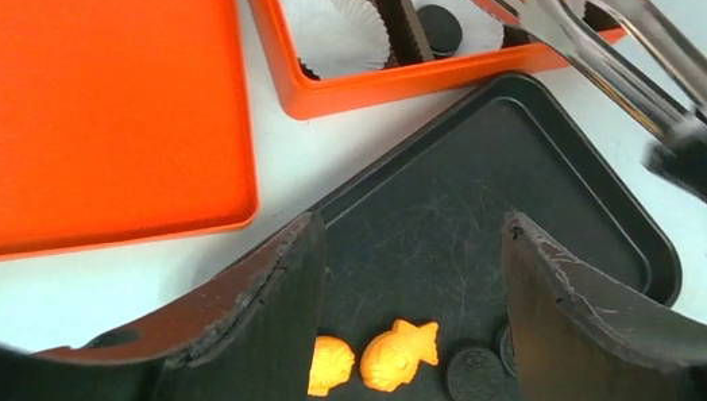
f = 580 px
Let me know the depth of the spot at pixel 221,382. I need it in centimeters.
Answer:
About 7.4 centimeters.
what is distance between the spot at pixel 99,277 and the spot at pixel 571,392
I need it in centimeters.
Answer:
About 35.2 centimeters.
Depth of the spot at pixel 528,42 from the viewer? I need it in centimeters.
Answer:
About 47.0 centimeters.
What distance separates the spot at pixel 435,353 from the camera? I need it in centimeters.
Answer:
About 41.3 centimeters.
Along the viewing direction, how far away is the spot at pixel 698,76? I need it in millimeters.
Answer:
About 231 millimeters.
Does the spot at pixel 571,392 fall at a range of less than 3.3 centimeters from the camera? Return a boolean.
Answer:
False
